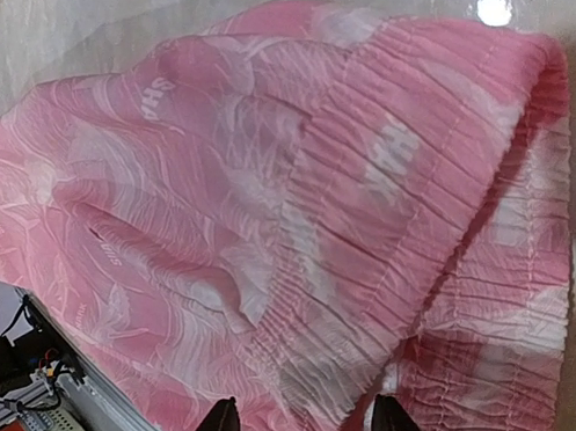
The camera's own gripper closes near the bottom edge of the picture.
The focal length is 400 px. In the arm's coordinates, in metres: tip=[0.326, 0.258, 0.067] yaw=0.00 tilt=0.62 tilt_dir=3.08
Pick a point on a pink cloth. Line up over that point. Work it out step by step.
Pink cloth: at (389, 243)
Where the gripper would land: (320, 400)
Error right in the picture: about 0.010 m
Error up in the picture: about 0.045 m
Picture right, in the arm's axes = (cos(yaw), sin(yaw)) = (cos(0.00), sin(0.00)) = (1.000, 0.000)
Picture up, in the arm's axes = (-sin(yaw), cos(yaw)) = (0.000, 1.000)
Move = error right * picture right + error up * picture up = 0.010 * (1.000, 0.000) + 0.045 * (0.000, 1.000) = (0.010, 0.045) m
Goal = tip + move = (0.326, 0.258) + (0.010, 0.045) = (0.336, 0.303) m
Length of the move = sqrt(0.010^2 + 0.045^2) = 0.046 m
Lined up before the move (within 0.02 m)? 0.046 >= 0.02, so no
